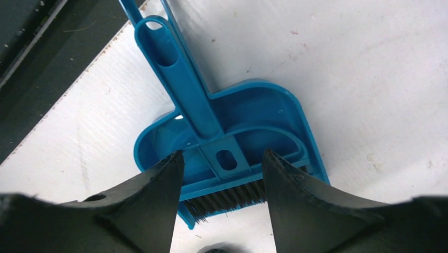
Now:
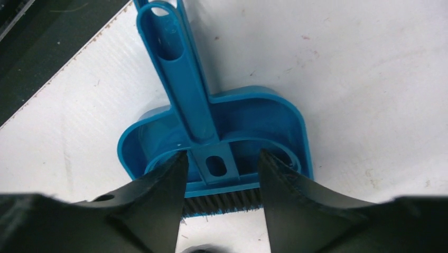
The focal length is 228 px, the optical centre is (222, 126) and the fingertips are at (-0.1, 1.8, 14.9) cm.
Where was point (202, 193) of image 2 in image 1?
[217, 189]
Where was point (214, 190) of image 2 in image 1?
[228, 184]
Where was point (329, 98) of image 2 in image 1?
[323, 86]
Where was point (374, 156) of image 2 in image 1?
[374, 141]
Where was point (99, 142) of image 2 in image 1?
[112, 147]
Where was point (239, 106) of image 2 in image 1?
[238, 99]
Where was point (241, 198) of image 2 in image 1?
[255, 190]
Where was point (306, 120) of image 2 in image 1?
[304, 108]
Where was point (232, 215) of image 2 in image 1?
[249, 209]
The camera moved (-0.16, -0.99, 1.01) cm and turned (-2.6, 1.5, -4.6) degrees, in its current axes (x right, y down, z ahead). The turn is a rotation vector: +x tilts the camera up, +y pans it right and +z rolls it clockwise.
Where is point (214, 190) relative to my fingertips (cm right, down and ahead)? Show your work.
Match in image 1: (228, 184)
Lens distortion: small
With the camera's turn undone = (228, 184) rotated by (2.6, -1.5, 4.6) degrees = (218, 173)
Parallax in y = 173 - 190 = -17 px
Pixels from centre = 173 - 126 = 47 px
Depth = (focal length * move down - pixels from centre * move ahead) / parallax = (228 * (-0.99) - 47 * 1.01) / (-17) = (-225.72 - 47.47) / (-17) = -273.19 / (-17) = 16.1 cm
Right of the camera = (x - centre x) * depth / focal length = (214 - 222) * 16.1 / 228 = -0.6 cm
Down from the camera = (y - centre y) * depth / focal length = (190 - 126) * 16.1 / 228 = 4.5 cm
Offset = (right, down, depth) - fingertips = (-0.6, 4.5, 16.1) - (-0.1, 1.8, 14.9) = (-0.5, 2.7, 1.2) cm
Between the fingers? no
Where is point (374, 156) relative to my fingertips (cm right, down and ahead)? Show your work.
Match in image 1: (374, 141)
Lens distortion: small
With the camera's turn undone = (374, 141) rotated by (2.6, -1.5, 4.6) degrees = (364, 142)
Parallax in y = 142 - 156 = -14 px
Pixels from centre = 142 - 126 = 16 px
Depth = (focal length * move down - pixels from centre * move ahead) / parallax = (228 * (-0.99) - 16 * 1.01) / (-14) = (-225.72 - 16.16) / (-14) = -241.88 / (-14) = 17.3 cm
Right of the camera ~ 11.8 cm
Down from the camera ~ 2.4 cm
Offset = (right, down, depth) - fingertips = (11.8, 2.4, 17.3) - (-0.1, 1.8, 14.9) = (11.9, 0.6, 2.4) cm
Between the fingers? no
